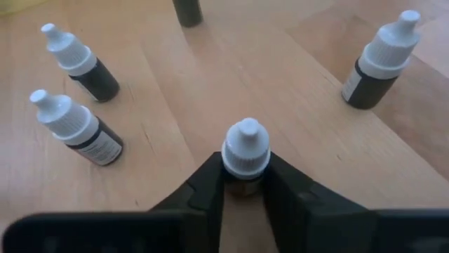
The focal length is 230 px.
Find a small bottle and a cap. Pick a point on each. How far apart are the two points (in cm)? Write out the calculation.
Small bottle: pixel (78, 128), depth ≈ 9.0 cm
Cap: pixel (245, 147), depth ≈ 7.6 cm
Gap across the image ≈ 6.5 cm
Depth gap = 9.0 - 7.6 = 1.4 cm
Total distance = sqrt(gap across the image^2 + depth gap^2) = sqrt(6.5^2 + 1.4^2) = 6.6 cm
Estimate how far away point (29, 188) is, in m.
0.109
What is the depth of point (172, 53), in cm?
14.7
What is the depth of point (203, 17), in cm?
16.1
